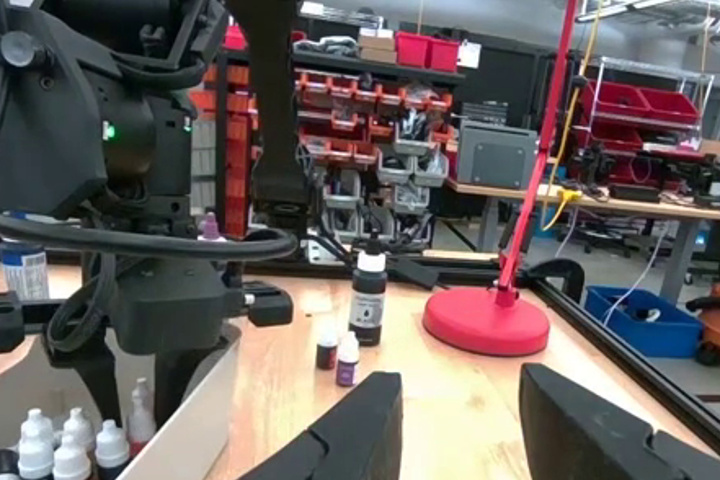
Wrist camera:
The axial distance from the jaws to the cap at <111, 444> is 15 centimeters.
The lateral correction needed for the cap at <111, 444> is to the left.
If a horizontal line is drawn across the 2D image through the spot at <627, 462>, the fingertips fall above it.
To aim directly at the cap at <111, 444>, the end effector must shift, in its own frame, down.
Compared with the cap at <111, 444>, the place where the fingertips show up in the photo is higher.
